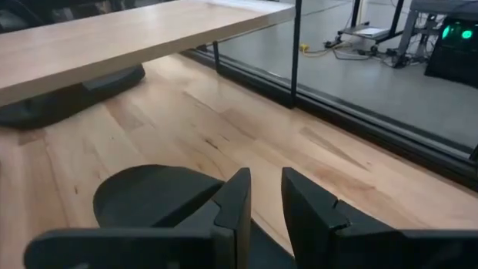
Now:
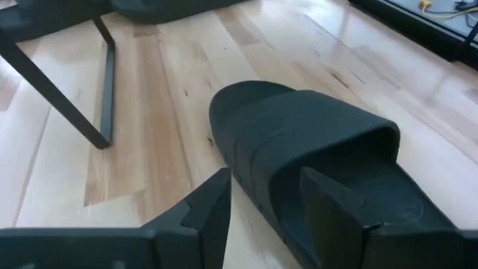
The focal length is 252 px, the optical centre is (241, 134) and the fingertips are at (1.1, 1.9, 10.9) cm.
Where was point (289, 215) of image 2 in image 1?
out of view
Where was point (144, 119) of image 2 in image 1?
[31, 229]
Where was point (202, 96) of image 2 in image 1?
[91, 189]
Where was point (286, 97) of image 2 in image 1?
[158, 175]
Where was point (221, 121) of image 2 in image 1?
[100, 209]
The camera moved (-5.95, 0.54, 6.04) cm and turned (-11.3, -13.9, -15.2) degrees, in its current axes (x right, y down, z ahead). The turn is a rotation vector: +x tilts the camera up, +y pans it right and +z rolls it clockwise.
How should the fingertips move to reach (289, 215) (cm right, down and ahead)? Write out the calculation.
Same point in image 1: out of view, so can't triangulate
Depth by eye ~ 13.9 cm
Right of the camera = (x - centre x) * depth / focal length = (289 - 241) * 13.9 / 252 = 2.6 cm
Down from the camera = (y - centre y) * depth / focal length = (215 - 134) * 13.9 / 252 = 4.5 cm
From the fingertips = (right, down, depth) - fingertips = (2.6, 4.5, 13.9) - (1.1, 1.9, 10.9) = (1.5, 2.6, 3.0) cm
Is that point where the fingertips would close? no
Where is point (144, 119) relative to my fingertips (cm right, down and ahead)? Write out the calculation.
Same point in image 1: (31, 229)
Lens distortion: small, but there's too little parallax to triangulate reliably
Depth by eye ~ 23.6 cm
Right of the camera = (x - centre x) * depth / focal length = (144 - 241) * 23.6 / 252 = -9.1 cm
Down from the camera = (y - centre y) * depth / focal length = (119 - 134) * 23.6 / 252 = -1.4 cm
From the fingertips = (right, down, depth) - fingertips = (-9.1, -1.4, 23.6) - (1.1, 1.9, 10.9) = (-10.2, -3.3, 12.7) cm
Is that point where the fingertips would close? no
